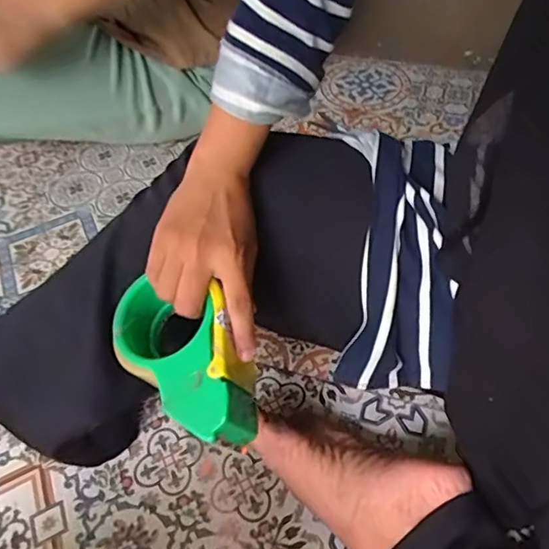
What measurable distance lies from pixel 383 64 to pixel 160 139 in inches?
15.76

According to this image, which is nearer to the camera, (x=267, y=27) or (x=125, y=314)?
(x=267, y=27)

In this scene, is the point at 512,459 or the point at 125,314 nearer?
the point at 512,459

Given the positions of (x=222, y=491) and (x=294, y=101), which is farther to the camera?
(x=222, y=491)

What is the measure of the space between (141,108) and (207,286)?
1.291 feet

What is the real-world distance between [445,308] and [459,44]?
3.165ft

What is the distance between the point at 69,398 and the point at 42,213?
343 millimetres

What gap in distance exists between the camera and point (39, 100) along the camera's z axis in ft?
2.04

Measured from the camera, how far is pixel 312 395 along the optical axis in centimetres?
51.4

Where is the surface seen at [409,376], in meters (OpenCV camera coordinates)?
(0.111, 0.084, 0.428)

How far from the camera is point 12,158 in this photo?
75.4 centimetres

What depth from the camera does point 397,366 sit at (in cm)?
42.2

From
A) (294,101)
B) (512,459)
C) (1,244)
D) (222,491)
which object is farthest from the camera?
(1,244)

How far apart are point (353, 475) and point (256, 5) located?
0.35 m

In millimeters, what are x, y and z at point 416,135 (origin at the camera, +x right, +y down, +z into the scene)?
(207, -202, 735)

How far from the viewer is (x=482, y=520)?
37.6cm

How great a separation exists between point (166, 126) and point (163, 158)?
0.05 meters

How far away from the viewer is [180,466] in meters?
0.49

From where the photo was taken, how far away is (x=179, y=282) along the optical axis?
1.239ft

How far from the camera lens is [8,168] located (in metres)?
0.75

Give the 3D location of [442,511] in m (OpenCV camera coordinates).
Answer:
(0.123, 0.172, 0.385)

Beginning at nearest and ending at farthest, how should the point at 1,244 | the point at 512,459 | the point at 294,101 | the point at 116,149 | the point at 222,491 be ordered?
the point at 512,459
the point at 294,101
the point at 222,491
the point at 1,244
the point at 116,149

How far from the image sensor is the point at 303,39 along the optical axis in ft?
1.17
